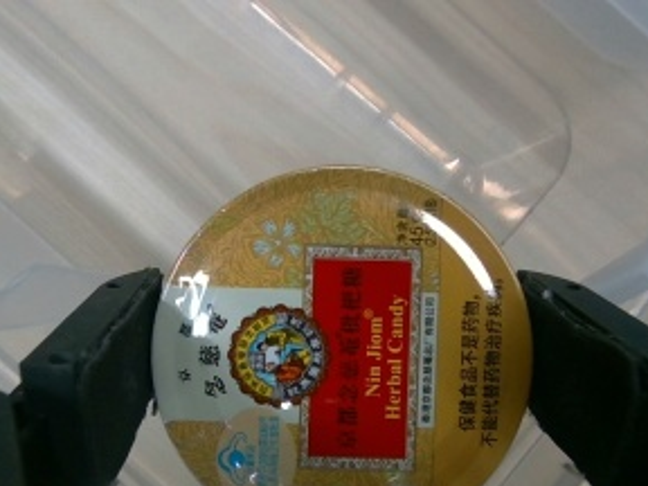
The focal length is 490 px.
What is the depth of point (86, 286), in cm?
18.4
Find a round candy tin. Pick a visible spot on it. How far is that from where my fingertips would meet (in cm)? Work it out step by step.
Where the fingertips would meet: pixel (332, 298), depth ≈ 11.2 cm
Round candy tin: pixel (343, 338), depth ≈ 7.7 cm
Forward = object depth - fingertip depth = 7.7 - 11.2 = -3.5 cm
Right of the fingertips ≈ -0.1 cm
Down from the fingertips ≈ 0.4 cm
Straight-line distance = √(forward² + right² + down²) = √((-3.5)² + (-0.1)² + 0.4²) = 3.5 cm
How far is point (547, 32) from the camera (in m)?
0.197
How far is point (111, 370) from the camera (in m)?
0.069
